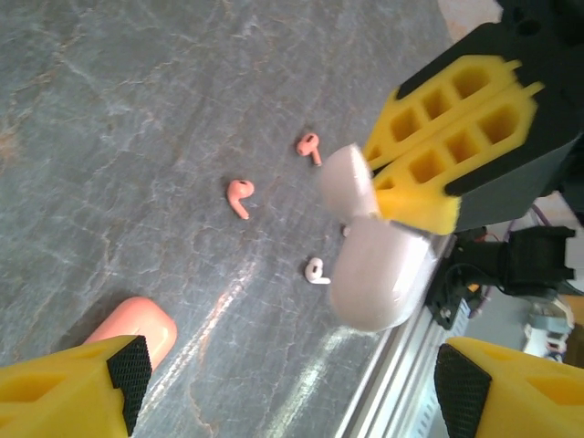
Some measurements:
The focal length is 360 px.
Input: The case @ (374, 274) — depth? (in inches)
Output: Approximately 3.6 in.
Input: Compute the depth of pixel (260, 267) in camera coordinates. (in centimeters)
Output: Pixel (260, 267) sits about 30.3 cm away.
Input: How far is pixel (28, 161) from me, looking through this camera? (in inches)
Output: The depth is 8.0 in.
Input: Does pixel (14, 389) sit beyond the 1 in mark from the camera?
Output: Yes
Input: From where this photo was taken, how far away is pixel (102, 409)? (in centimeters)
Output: 7.2 cm from the camera.
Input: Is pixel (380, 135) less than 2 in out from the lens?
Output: No
